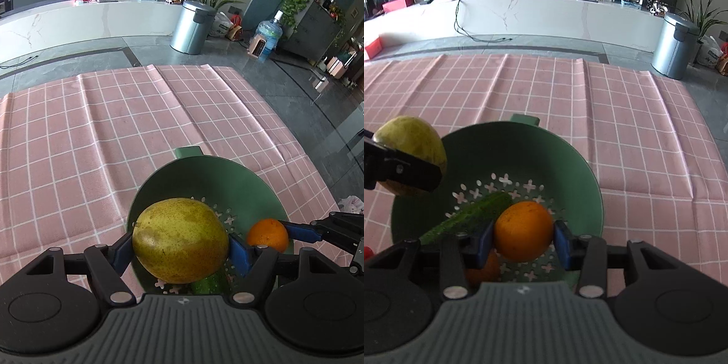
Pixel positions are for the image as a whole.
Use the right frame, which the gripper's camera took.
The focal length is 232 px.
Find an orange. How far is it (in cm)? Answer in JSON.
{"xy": [523, 231], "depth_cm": 12.3}
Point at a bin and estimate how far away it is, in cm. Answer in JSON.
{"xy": [674, 45], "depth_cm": 101.2}
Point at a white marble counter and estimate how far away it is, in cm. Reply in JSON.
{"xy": [527, 18], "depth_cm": 134.5}
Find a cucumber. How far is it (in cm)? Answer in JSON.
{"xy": [472, 215], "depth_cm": 20.3}
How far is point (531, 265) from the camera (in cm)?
23.8
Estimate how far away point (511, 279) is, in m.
0.230
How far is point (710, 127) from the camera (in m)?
0.961
